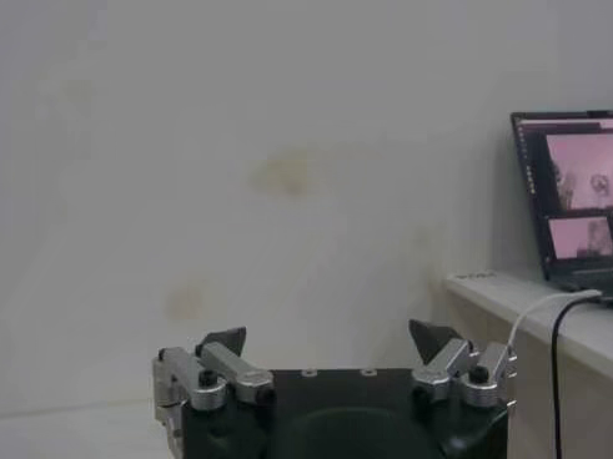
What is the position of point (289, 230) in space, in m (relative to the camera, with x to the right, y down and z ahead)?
(-0.025, 0.001, 0.589)

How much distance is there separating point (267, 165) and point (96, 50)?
259 millimetres

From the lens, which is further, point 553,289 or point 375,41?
point 375,41

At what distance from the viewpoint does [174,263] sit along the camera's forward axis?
1.872 ft

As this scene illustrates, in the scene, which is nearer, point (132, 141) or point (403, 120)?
point (132, 141)

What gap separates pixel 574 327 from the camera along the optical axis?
1.281ft

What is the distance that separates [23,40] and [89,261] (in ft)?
0.940

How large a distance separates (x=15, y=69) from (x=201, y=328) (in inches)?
16.11

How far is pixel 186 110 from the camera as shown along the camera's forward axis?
0.550 metres

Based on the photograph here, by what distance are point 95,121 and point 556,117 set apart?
64.8 centimetres

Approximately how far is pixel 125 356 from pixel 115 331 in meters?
0.039

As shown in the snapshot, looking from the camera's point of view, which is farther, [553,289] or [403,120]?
[403,120]

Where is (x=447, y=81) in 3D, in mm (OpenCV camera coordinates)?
(207, -217, 603)

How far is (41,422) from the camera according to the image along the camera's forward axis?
0.536 metres

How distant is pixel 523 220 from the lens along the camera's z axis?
2.115ft

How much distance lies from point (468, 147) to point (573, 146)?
0.487 ft

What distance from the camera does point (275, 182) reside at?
0.578 metres

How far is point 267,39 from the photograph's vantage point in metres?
0.555

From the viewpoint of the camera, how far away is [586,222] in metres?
0.566

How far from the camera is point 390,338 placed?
63.0cm

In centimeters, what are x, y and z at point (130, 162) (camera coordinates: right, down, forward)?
(-23.3, -8.8, 54.7)
